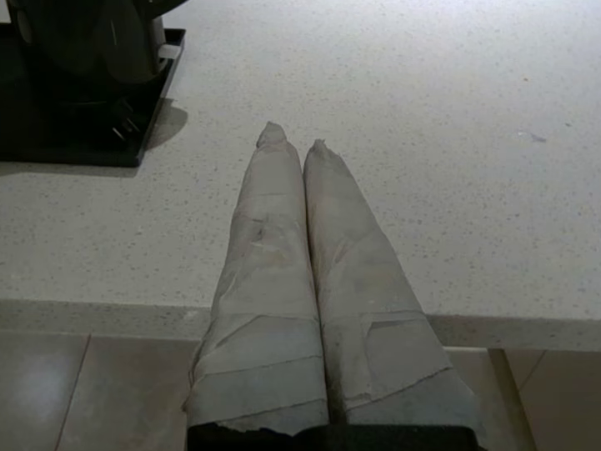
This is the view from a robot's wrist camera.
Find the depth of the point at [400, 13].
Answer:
About 67.1 centimetres.
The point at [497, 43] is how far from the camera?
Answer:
About 63.1 centimetres.
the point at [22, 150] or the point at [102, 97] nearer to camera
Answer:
The point at [22, 150].
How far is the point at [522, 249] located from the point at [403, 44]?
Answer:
About 31.2 centimetres.
